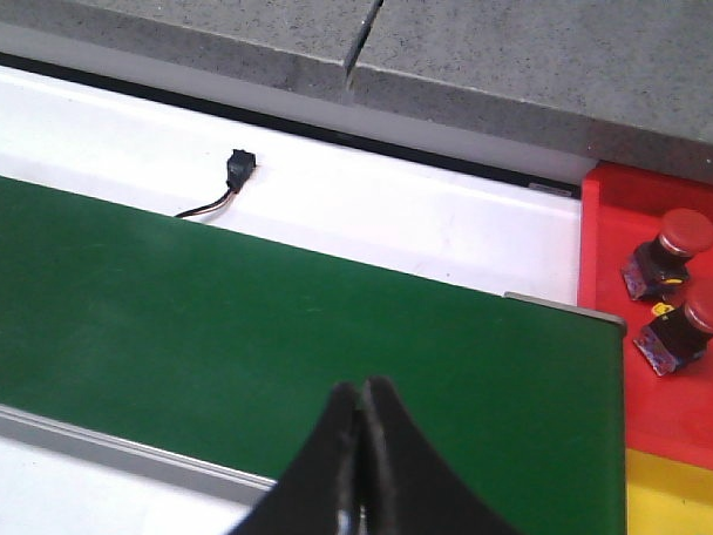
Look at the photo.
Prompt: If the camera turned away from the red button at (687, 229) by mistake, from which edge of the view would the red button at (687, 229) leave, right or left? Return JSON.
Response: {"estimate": "right"}

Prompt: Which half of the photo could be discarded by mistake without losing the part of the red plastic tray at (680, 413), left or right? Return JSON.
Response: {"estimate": "left"}

